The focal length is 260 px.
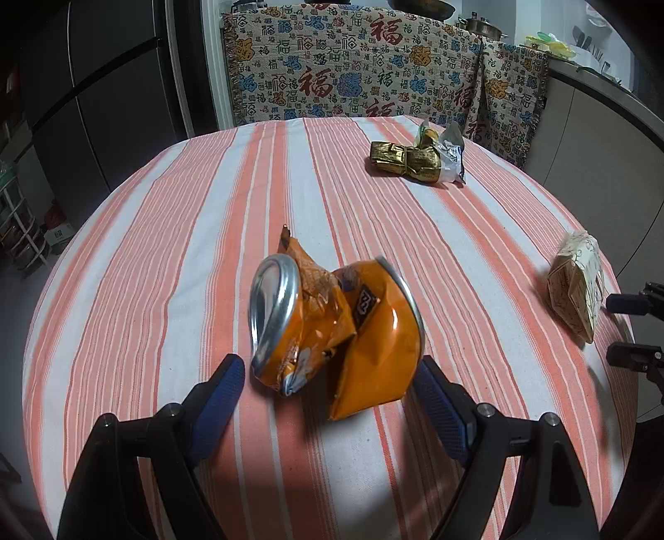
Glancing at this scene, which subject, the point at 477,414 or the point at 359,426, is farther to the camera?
the point at 359,426

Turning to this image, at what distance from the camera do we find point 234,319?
0.130m

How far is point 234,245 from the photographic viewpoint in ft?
0.549

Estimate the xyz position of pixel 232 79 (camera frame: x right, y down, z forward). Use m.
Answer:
(-0.318, -0.693, 0.591)

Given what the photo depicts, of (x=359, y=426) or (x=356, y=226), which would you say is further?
(x=356, y=226)

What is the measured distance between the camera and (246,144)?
0.290m

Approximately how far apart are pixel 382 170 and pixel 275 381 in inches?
9.04

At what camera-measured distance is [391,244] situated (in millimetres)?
167

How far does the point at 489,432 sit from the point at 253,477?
91mm

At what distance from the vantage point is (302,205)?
196 mm

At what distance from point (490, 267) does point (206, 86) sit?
89.5 cm

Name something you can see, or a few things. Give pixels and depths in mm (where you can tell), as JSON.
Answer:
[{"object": "striped round table", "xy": [166, 249], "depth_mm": 166}, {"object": "silver packet", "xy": [450, 154], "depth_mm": 223}, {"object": "crushed orange can", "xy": [332, 328], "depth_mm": 81}, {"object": "gold wrapper", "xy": [400, 159], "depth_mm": 222}, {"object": "patterned cloth", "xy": [353, 75], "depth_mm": 640}, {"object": "dark fridge", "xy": [104, 104]}]

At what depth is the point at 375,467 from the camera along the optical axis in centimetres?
8.5

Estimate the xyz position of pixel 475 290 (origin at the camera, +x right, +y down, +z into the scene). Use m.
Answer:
(0.096, 0.003, 0.143)

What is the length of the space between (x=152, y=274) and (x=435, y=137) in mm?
310

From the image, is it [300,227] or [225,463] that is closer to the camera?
[225,463]

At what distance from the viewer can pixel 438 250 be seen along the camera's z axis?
16.6cm

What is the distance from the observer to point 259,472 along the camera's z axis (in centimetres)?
8.3
